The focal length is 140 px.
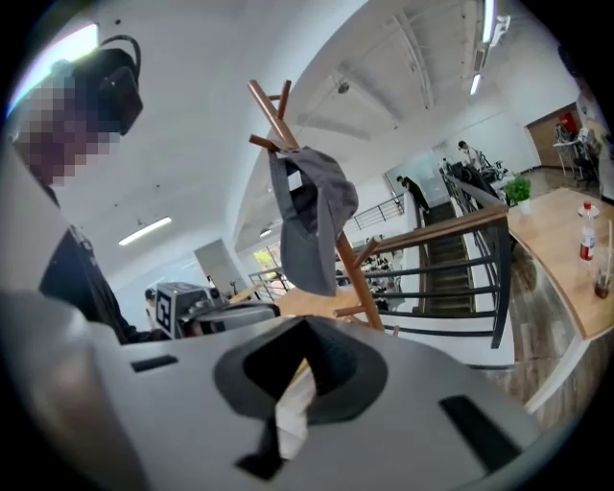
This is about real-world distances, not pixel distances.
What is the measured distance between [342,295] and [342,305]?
10.9cm

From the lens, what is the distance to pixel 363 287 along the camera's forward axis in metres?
0.306

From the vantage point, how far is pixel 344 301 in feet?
2.898

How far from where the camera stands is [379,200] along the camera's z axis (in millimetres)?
6206

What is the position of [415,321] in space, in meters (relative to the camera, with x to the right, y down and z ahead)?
(0.907, 0.640, 0.960)

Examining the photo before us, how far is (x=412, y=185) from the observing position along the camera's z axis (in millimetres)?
4611

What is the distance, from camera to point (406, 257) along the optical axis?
307.1 centimetres

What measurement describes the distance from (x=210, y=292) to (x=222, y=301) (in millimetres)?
28

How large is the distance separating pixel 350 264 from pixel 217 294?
270mm

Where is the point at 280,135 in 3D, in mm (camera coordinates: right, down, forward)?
(-61, -251, 282)

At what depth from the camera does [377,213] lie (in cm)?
629.5

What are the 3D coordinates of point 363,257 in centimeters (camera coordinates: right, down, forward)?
(10.5, 2.3, 26.3)

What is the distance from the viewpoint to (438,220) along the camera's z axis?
421.9 centimetres

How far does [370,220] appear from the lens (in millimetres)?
6469

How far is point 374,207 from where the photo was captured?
243.16 inches
